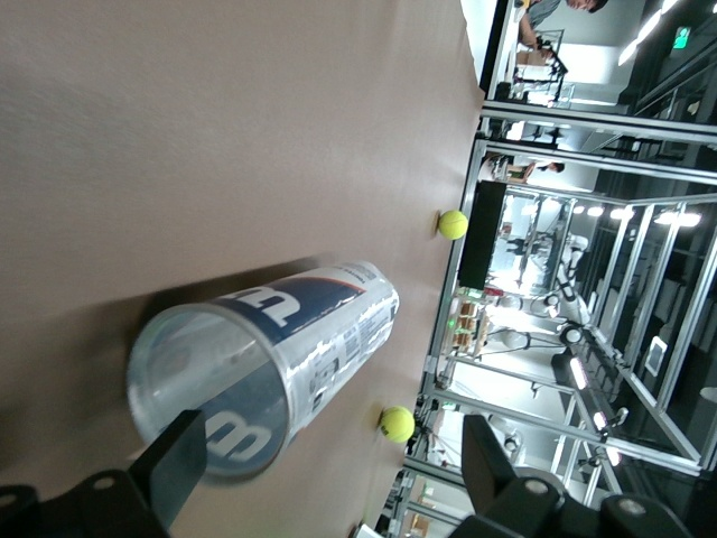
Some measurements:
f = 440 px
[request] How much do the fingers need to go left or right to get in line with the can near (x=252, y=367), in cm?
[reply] Left by 4.6cm.
